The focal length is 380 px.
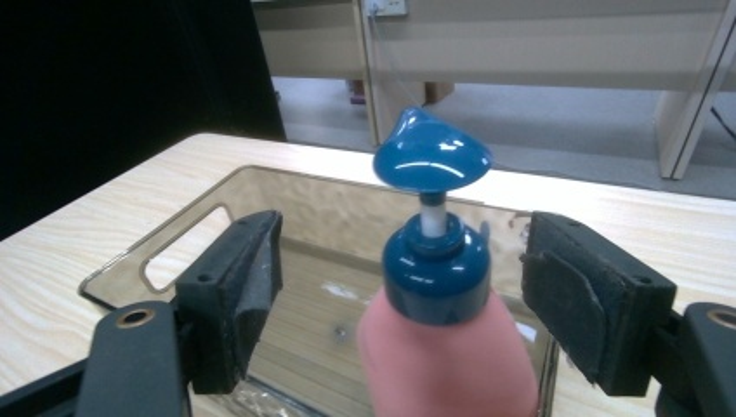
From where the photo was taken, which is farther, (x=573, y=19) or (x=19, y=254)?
(x=573, y=19)

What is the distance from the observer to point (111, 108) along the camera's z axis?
103.8 centimetres

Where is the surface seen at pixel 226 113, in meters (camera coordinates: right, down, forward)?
(-0.539, -0.361, 1.439)

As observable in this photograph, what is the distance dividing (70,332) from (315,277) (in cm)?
19.9

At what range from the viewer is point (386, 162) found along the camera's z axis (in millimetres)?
106

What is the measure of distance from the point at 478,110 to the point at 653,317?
7.178ft

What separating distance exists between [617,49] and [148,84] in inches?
59.31

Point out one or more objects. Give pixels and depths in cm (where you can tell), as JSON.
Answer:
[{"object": "pink bottle", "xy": [446, 365], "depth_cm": 12.6}, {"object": "bin", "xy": [176, 252]}]

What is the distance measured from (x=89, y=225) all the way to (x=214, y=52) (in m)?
1.062

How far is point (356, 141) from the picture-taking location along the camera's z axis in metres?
1.946

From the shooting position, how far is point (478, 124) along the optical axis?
196.8cm

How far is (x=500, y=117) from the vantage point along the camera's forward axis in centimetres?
200.2

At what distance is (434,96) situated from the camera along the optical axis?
219.4 centimetres

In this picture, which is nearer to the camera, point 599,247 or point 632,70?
point 599,247

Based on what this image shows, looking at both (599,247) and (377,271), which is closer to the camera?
(599,247)

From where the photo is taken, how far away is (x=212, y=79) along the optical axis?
1.353 m

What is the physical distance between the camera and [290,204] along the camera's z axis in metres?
0.327

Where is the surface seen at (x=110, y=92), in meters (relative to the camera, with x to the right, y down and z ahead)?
(-0.703, -0.316, 1.024)
